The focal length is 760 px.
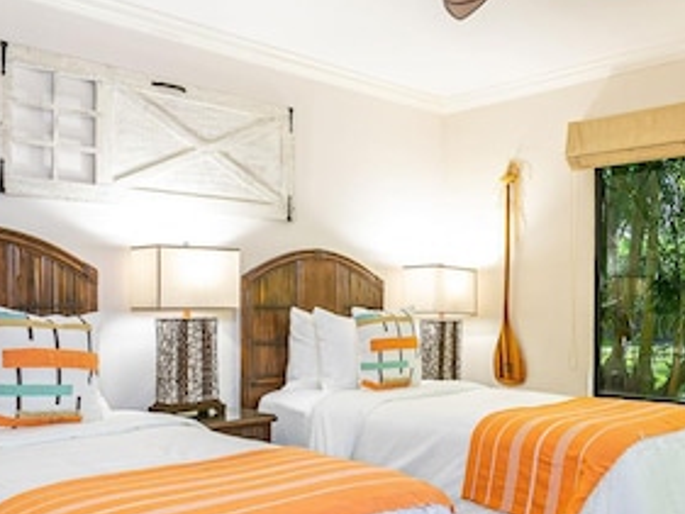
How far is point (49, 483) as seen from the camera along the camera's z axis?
1.89m

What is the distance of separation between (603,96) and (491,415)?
2.38 meters

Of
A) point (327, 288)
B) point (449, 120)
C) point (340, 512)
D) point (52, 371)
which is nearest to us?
point (340, 512)

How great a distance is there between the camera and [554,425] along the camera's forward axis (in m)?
2.90

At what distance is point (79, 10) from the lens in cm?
368

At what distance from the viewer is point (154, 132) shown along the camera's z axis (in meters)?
3.90

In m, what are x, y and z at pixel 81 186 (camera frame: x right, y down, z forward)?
(-1.22, -0.32, 3.63)

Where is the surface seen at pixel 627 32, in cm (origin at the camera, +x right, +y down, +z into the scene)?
(152, -118, 418)

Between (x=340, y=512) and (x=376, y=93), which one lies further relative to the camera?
(x=376, y=93)

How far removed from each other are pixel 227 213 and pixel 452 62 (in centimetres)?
164

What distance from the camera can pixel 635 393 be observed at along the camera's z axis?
176 inches

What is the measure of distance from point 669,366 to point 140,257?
3.01 metres

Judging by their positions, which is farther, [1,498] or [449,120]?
[449,120]

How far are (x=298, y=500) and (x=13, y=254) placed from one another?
6.92 feet

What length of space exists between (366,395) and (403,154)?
6.60 ft

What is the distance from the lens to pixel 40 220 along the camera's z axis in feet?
11.5

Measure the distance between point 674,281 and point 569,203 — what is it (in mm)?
793

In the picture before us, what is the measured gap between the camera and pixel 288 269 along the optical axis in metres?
4.41

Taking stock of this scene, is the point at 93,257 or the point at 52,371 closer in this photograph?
the point at 52,371

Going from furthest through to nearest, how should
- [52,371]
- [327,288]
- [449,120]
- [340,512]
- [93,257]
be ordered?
1. [449,120]
2. [327,288]
3. [93,257]
4. [52,371]
5. [340,512]

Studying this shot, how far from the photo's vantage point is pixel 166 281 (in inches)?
141

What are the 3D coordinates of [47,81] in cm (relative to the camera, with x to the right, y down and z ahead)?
(-133, -78, 356)

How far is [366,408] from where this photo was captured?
3536mm
